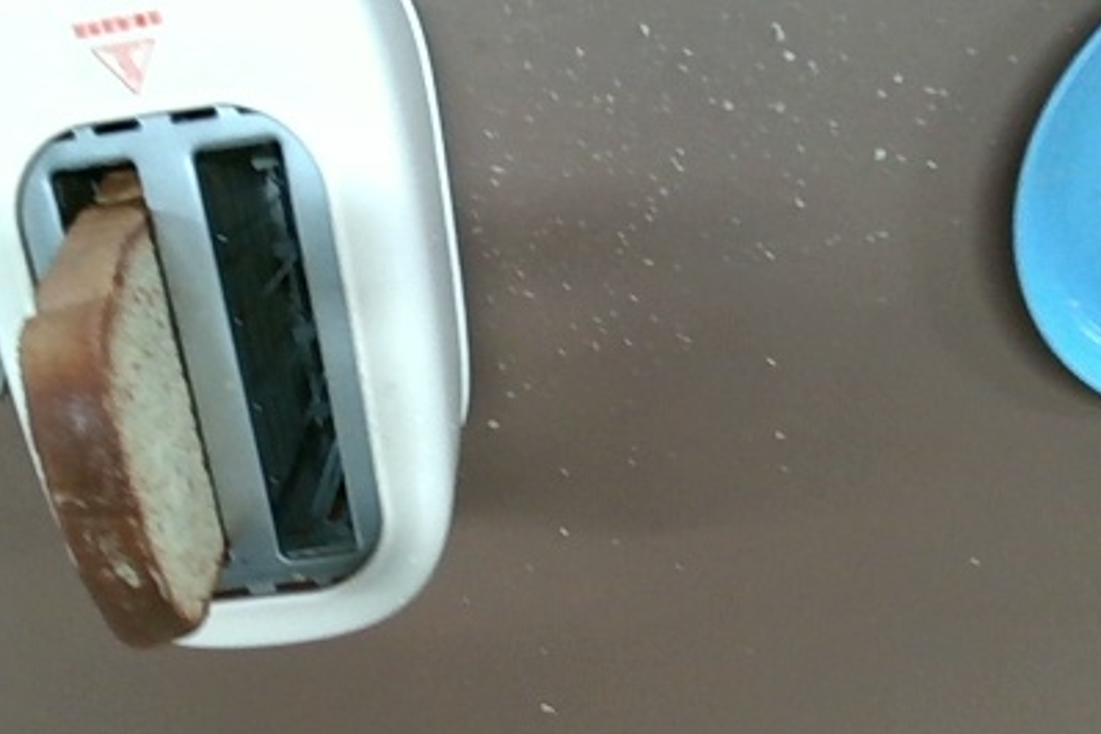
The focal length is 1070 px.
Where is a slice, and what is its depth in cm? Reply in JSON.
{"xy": [106, 379], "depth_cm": 24.7}
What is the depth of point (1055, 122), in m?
0.422
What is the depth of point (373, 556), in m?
0.333
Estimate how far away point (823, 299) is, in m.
0.466
